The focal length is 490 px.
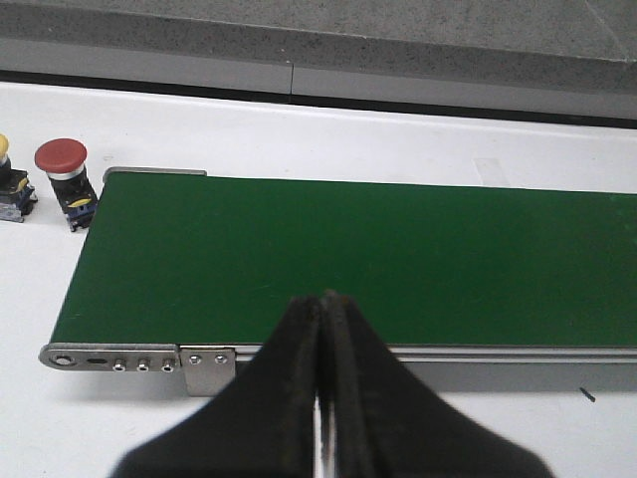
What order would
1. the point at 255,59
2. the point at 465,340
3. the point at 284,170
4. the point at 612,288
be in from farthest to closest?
the point at 255,59, the point at 284,170, the point at 612,288, the point at 465,340

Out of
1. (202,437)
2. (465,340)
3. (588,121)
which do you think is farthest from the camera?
(588,121)

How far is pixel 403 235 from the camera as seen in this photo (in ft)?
1.239

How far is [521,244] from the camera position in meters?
0.383

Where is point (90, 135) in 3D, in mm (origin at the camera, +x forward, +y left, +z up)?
(514, 240, 85)

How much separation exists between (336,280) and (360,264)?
0.077ft

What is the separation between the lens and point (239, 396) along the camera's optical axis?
0.244ft

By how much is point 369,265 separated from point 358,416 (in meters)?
0.286

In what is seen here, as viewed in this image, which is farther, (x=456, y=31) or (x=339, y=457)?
(x=456, y=31)

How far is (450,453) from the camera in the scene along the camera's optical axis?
0.201 feet

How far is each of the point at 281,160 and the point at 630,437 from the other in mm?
384

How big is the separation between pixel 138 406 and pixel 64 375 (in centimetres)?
5.9

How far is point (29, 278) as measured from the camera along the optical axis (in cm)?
39.7

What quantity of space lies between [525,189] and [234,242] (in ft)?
0.832

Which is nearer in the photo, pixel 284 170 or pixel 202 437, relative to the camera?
pixel 202 437

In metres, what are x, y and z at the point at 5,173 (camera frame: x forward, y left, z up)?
(0.407, 0.259, 0.036)

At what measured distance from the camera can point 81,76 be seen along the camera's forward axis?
567 mm

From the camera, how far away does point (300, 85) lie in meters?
0.576

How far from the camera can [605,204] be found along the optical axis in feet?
1.390

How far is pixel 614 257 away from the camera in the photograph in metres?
0.383

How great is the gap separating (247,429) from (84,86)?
59.6 cm

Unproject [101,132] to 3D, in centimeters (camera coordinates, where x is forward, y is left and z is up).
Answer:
(51.8, 23.0, 8.8)

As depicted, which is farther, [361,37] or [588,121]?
[588,121]
